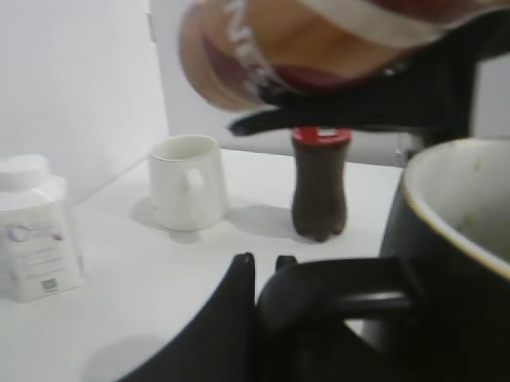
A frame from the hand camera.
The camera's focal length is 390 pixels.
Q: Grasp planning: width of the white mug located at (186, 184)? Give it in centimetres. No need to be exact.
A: Around 8 cm
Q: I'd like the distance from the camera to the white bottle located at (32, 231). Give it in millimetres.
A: Around 336 mm
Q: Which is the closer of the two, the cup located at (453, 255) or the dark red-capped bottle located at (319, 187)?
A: The cup
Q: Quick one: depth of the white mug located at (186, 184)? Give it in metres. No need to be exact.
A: Around 0.43 m
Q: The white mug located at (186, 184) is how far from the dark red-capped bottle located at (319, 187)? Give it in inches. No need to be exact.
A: Around 6 in
